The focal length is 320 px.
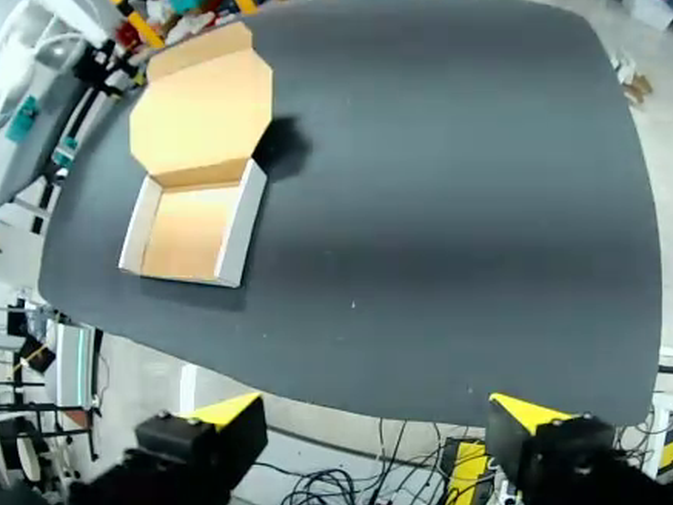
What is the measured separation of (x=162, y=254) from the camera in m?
0.409

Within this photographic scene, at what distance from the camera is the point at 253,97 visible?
329mm

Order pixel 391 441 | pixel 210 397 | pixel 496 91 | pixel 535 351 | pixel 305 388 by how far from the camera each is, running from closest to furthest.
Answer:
pixel 535 351 → pixel 305 388 → pixel 496 91 → pixel 391 441 → pixel 210 397

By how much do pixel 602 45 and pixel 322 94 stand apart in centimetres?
49.8

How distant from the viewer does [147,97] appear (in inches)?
14.75

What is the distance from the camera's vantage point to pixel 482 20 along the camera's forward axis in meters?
0.394

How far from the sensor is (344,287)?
0.323 m

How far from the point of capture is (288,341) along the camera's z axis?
0.323 meters

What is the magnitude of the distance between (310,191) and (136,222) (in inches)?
10.42

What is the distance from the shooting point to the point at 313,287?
0.333 metres

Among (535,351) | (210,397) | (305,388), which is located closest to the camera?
(535,351)

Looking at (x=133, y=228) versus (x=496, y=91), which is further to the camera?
(x=133, y=228)

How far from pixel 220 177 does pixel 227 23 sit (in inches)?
19.55

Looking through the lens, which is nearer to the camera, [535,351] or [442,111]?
[535,351]

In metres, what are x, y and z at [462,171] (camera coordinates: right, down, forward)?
(0.135, -0.090, 0.324)

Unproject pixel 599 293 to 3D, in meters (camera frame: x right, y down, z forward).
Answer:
(0.264, 0.037, 0.244)

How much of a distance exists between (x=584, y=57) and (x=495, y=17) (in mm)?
164

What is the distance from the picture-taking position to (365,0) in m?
0.481

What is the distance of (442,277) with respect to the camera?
0.297 metres

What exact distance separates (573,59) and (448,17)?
0.215m

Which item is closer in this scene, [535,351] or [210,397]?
[535,351]

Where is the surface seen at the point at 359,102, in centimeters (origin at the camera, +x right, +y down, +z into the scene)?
(2.6, -19.8, 39.2)

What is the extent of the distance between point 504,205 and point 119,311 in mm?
546
